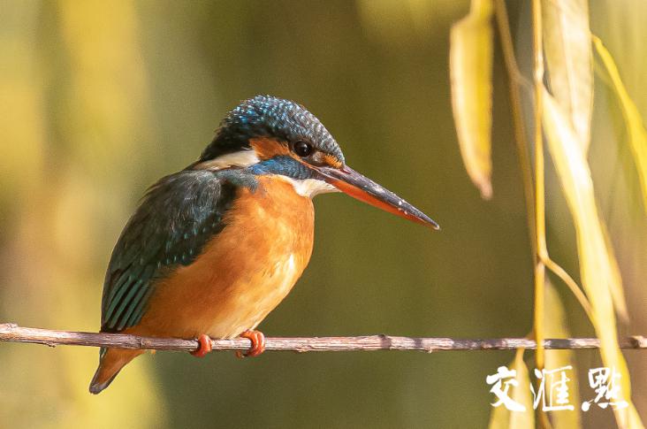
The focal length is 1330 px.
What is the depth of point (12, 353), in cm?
54.4
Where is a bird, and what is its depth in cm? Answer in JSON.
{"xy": [227, 233], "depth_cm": 42.6}
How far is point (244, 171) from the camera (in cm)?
43.3
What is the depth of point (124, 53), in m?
0.50
